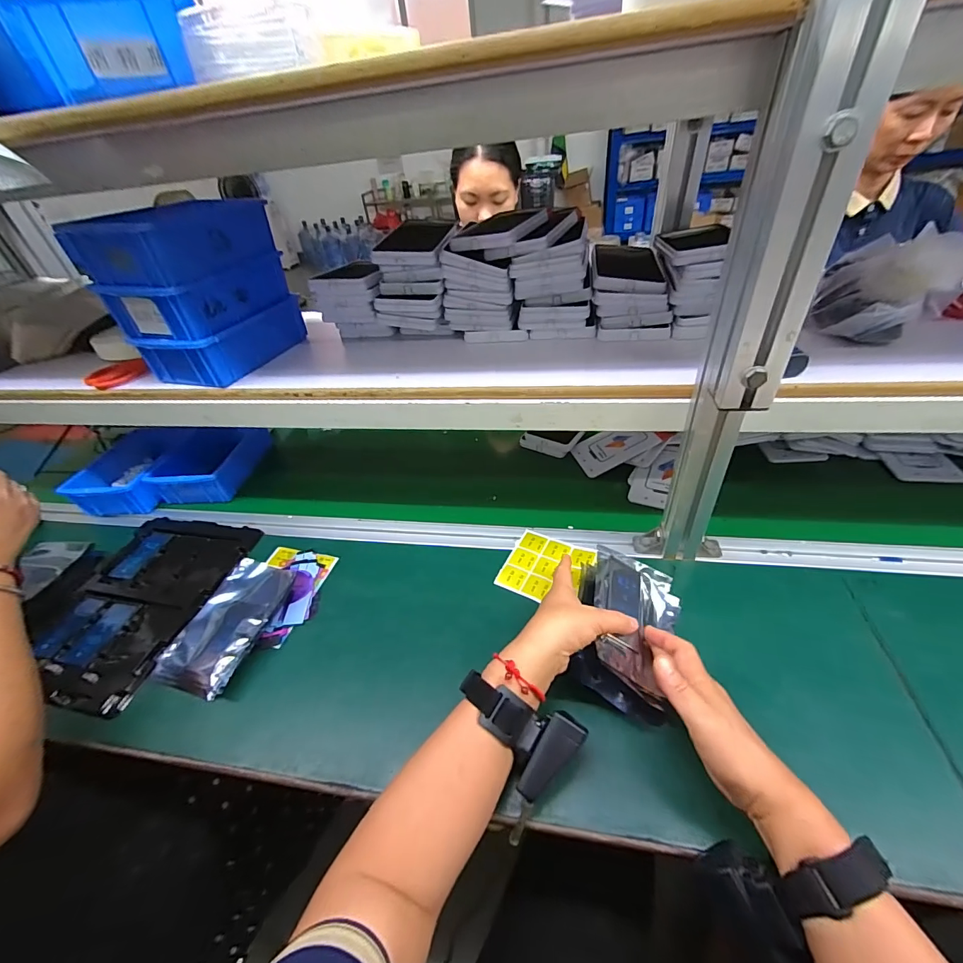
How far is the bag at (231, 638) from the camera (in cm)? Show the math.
Opposite edges: (266, 564), (179, 690)
Actual size ≈ 19.0 cm
Apparent size = √((266 − 179)² + (690 − 564)²) = 153 px
Focal length ≈ 420 px
Depth = focal length × actual size ÷ apparent size = 420 × 19.0 ÷ 153 = 52.2 cm
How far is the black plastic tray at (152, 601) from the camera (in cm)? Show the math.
Opposite edges: (194, 521), (47, 704)
Actual size ≈ 32.3 cm
Apparent size = √((194 − 47)² + (704 − 521)²) = 235 px
Depth = focal length × actual size ÷ apparent size = 420 × 32.3 ÷ 235 = 57.7 cm
